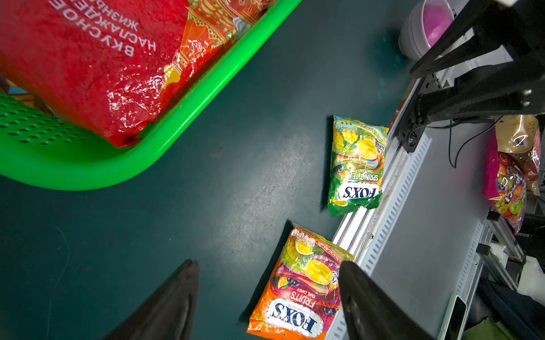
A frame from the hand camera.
The estimated depth of the point at x=109, y=197 from the camera is 22.0 centimetres.
Measured from the camera, the point at x=410, y=206 is 44.3 centimetres away.
The estimated depth of the point at x=393, y=12 from the camera is 41.5 centimetres.
The distance of the point at x=109, y=197 from the point at x=158, y=275 is about 10.7 centimetres.
